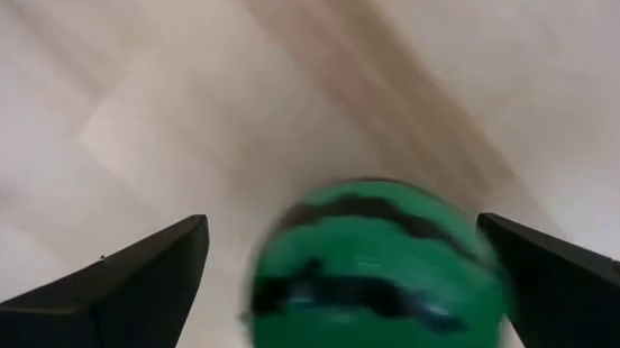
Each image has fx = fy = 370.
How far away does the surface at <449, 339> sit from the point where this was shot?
The depth is 72 mm.
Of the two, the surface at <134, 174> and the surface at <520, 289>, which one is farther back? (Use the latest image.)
The surface at <134, 174> is deeper.
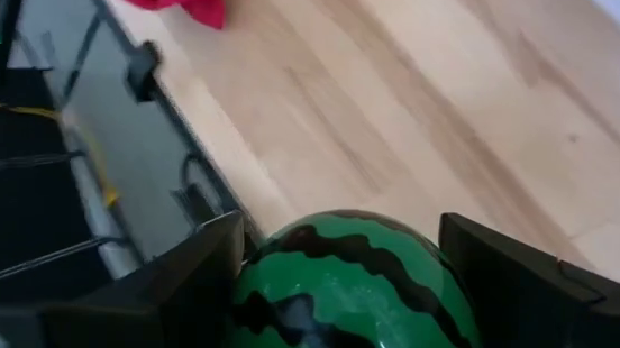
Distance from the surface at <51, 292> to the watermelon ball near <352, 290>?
They're about 2313 mm apart.
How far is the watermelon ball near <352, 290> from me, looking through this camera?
The camera is 69 mm from the watermelon ball near <352, 290>.
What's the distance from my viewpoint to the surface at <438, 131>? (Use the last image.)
Close to 215 mm.
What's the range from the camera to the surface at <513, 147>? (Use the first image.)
The camera is 103 mm from the surface at <513, 147>.
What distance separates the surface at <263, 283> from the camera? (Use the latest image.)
Roughly 76 mm from the viewpoint.
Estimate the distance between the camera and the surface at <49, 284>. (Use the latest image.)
The camera is 1858 mm from the surface at <49, 284>.
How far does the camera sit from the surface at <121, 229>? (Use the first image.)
About 127 mm.
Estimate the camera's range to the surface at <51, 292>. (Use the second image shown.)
1854 mm, roughly.
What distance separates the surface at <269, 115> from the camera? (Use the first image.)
It's about 106 mm away.
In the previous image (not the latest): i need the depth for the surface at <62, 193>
That's 123 mm.
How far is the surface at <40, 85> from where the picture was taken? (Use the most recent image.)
Approximately 2048 mm.
